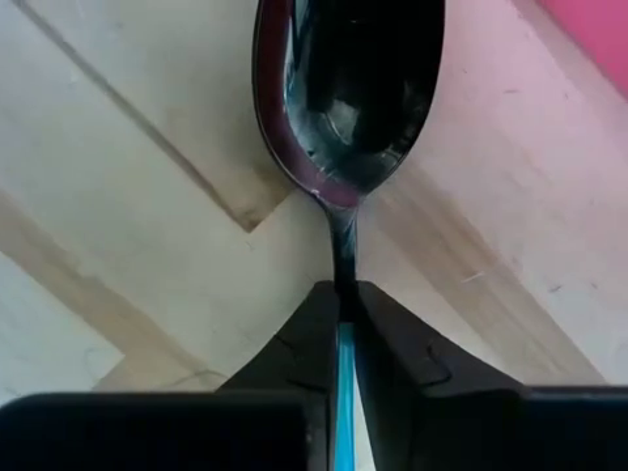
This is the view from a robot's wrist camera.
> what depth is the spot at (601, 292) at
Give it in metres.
The depth is 0.124 metres.
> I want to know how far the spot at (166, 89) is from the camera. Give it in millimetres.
The depth is 101 millimetres.
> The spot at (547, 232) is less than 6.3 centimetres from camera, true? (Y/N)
N
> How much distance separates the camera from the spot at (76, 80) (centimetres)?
Depth: 9.8 centimetres.
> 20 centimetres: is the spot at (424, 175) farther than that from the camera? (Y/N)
N
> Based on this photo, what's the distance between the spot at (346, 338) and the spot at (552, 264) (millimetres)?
64 millimetres or so.
